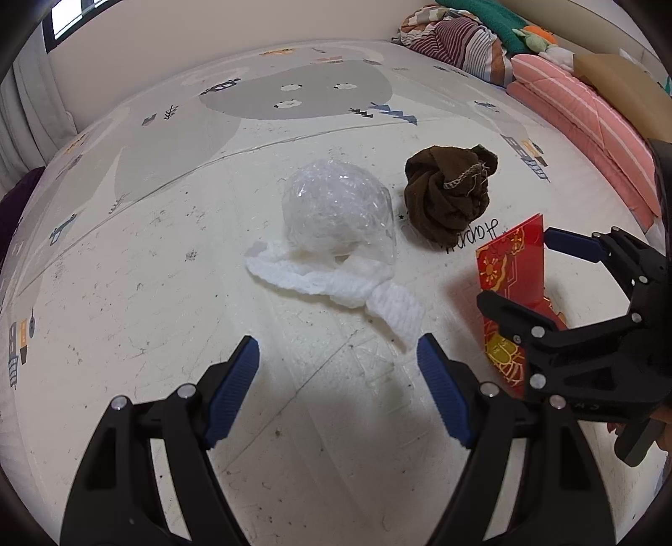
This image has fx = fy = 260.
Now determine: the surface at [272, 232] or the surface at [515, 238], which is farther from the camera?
The surface at [272, 232].
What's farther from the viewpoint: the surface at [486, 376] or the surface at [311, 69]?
The surface at [311, 69].
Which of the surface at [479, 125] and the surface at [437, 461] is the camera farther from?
The surface at [479, 125].
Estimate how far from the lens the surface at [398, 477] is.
Around 12.0 centimeters.
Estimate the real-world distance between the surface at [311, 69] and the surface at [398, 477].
Around 70.1 centimeters.
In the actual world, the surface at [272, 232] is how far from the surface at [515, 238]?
Around 17.9 centimeters.
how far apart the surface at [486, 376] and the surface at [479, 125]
Around 36.2 centimeters.
